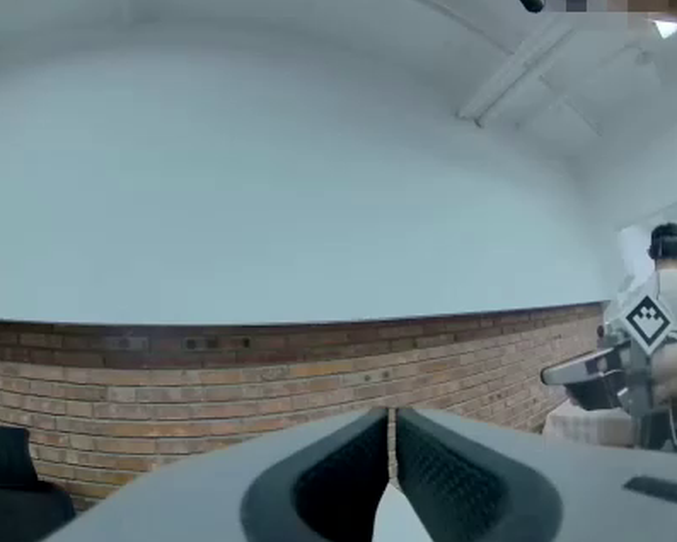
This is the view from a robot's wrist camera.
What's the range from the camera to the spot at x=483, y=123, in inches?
~65.1 in
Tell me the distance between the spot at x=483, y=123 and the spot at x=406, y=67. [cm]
~72.4 cm
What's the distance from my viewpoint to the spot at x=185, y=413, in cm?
~76.5 cm
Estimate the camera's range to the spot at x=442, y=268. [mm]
~1096 mm
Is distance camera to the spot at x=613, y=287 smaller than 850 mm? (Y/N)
N
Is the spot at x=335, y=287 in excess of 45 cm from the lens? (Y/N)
Y
